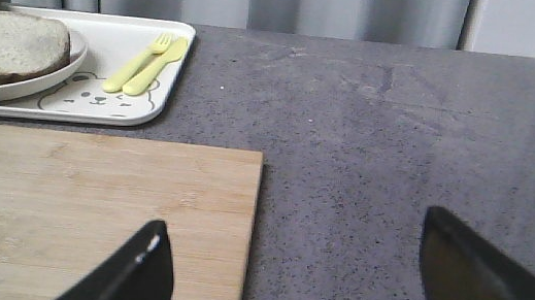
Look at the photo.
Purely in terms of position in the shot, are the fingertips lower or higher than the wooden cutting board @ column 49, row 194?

In the shot, the fingertips appear lower than the wooden cutting board @ column 49, row 194.

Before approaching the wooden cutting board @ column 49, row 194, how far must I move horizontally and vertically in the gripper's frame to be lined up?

In the tool frame, pointing the fingers straight at the wooden cutting board @ column 49, row 194 calls for a shift of 18.8 centimeters left and 12.4 centimeters down.

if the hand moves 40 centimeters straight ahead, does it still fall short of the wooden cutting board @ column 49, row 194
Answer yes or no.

No

